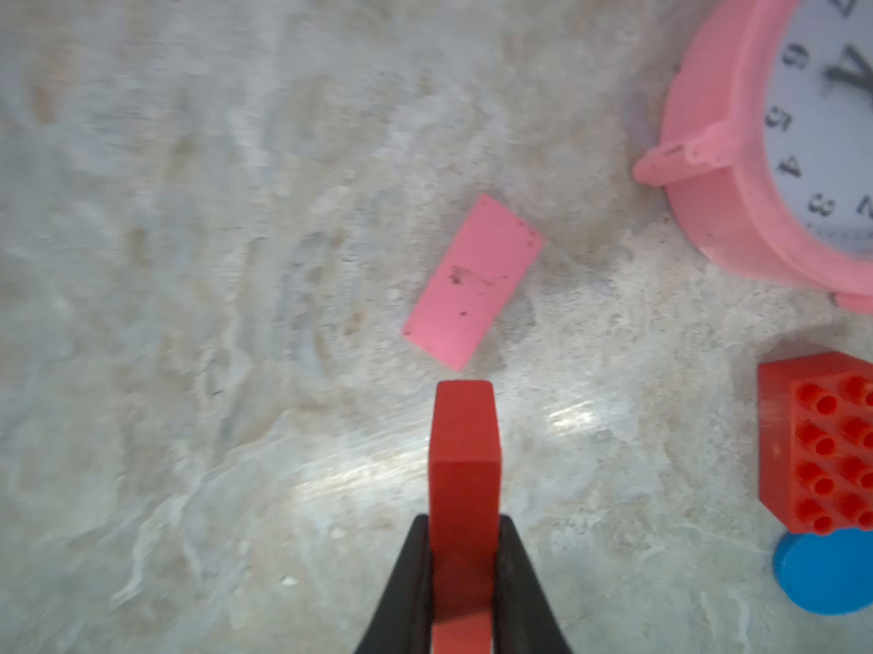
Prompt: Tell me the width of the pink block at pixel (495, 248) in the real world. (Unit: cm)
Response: Approximately 2.9cm

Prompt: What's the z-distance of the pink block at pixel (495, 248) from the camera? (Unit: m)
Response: Approximately 0.140m

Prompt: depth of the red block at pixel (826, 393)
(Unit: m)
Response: Approximately 0.136m

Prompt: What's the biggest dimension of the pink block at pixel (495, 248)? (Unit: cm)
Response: Approximately 6.0cm

